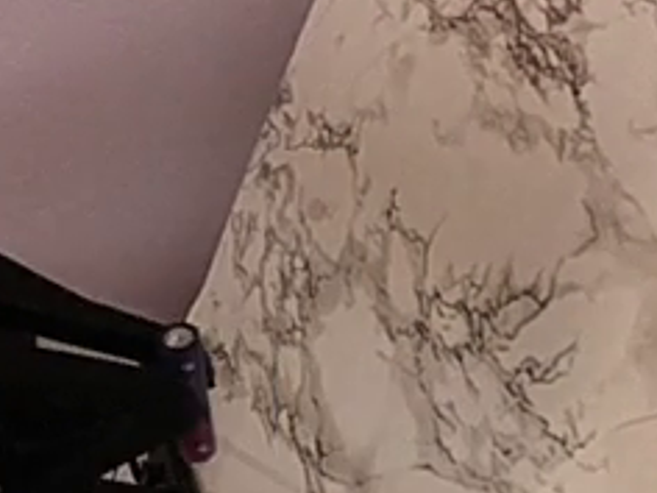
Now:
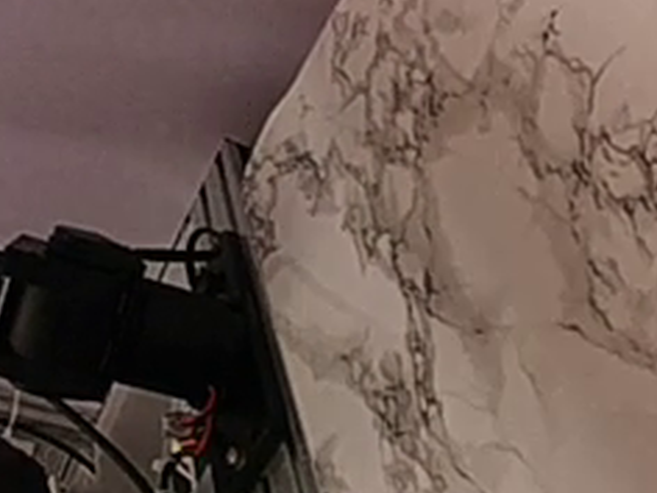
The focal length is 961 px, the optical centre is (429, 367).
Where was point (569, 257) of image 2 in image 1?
[418, 406]
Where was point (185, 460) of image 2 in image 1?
out of view
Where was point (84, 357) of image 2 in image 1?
out of view
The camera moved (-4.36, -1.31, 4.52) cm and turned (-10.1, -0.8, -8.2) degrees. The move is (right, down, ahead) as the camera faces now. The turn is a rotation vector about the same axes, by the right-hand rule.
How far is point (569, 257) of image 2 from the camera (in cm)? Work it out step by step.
Same point in image 1: (418, 406)
Lens distortion: small
With the camera's turn undone = (418, 406) rotated by (10.1, 0.8, 8.2) degrees = (438, 235)
Parallax in x = 438 - 569 = -131 px
Pixels from centre = 438 - 429 = 9 px
Depth = (focal length * move right - pixels from centre * move ahead) / parallax = (961 * (-4.36) - 9 * 4.52) / (-131) = (-4189.96 - 40.68) / (-131) = -4230.64 / (-131) = 32.3 cm
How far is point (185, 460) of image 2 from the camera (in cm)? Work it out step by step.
Same point in image 1: out of view, so can't triangulate
Estimated depth ~ 59.7 cm
